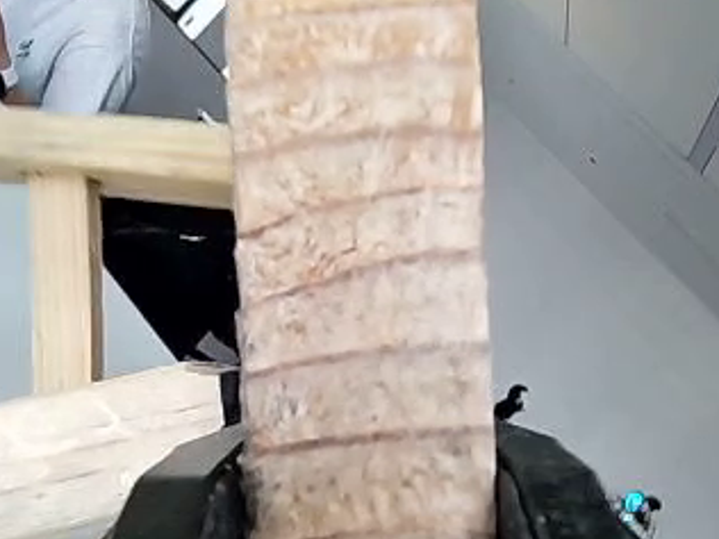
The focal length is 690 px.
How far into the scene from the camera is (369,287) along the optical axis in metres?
0.081

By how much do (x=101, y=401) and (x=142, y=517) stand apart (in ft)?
0.165

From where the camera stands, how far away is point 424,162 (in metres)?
0.084

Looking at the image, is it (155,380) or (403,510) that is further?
(155,380)

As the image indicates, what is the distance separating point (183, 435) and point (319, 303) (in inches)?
1.72

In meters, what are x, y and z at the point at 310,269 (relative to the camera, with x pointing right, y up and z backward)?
(-0.006, 0.000, -0.082)

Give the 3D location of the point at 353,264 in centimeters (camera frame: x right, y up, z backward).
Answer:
(-0.1, 0.0, -8.1)

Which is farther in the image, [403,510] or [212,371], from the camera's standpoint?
[212,371]

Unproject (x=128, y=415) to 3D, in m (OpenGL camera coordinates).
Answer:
(-0.038, -0.024, -0.111)

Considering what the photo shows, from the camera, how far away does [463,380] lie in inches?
3.04

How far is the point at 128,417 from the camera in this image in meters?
0.111

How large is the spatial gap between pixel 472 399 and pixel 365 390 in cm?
1.2

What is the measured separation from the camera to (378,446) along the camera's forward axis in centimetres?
7.5

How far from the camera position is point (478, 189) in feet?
0.272

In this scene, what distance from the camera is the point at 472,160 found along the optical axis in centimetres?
8.4

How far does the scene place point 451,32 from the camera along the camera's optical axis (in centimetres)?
8.7

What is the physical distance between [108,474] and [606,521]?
7.9 centimetres

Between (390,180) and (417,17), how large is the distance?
0.065ft

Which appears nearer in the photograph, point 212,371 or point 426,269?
point 426,269

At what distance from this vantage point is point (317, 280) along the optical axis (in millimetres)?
81
